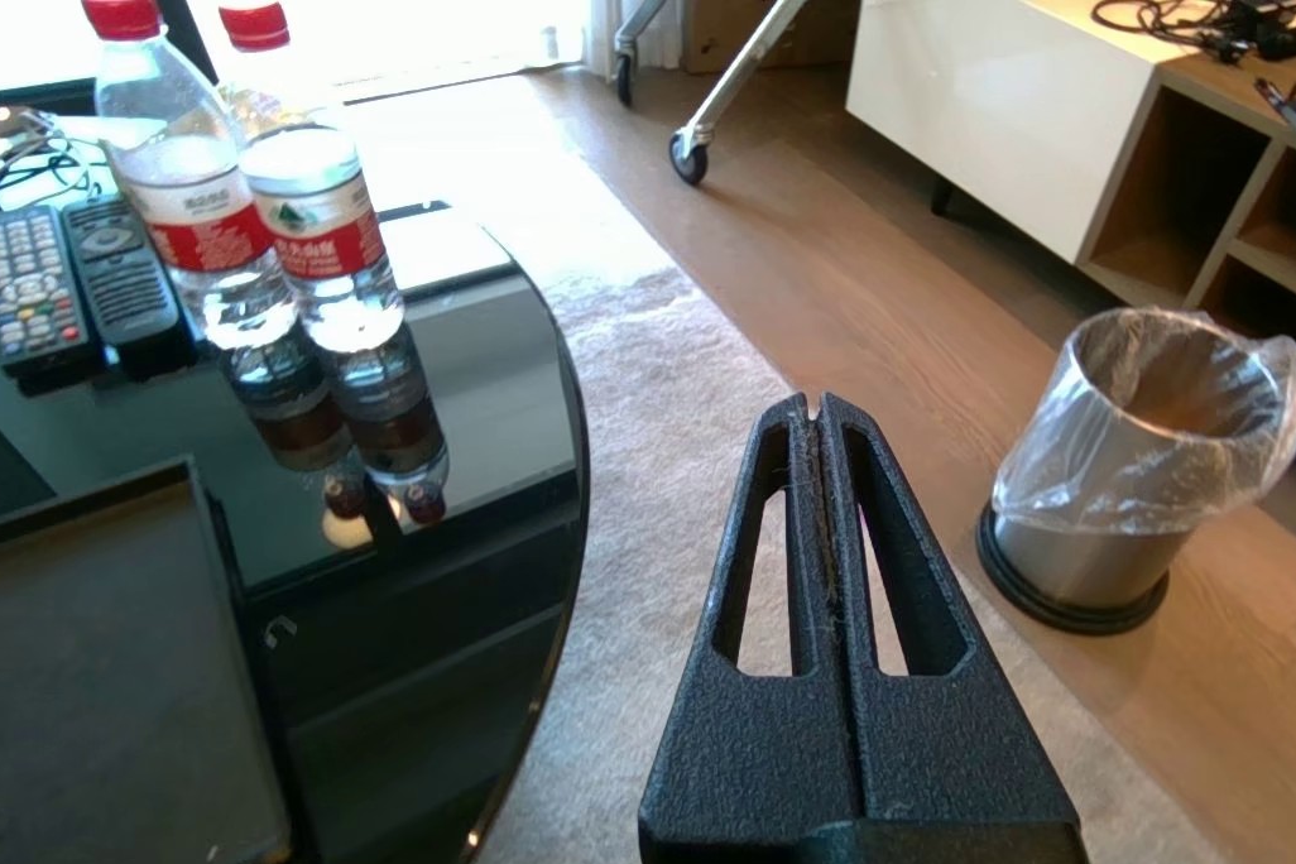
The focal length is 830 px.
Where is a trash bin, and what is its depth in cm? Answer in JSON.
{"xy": [1165, 433], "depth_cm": 72.7}
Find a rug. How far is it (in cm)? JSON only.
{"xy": [676, 380], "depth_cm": 119.4}
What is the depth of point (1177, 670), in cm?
91.6
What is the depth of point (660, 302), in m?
1.319
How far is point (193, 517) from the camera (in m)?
0.442
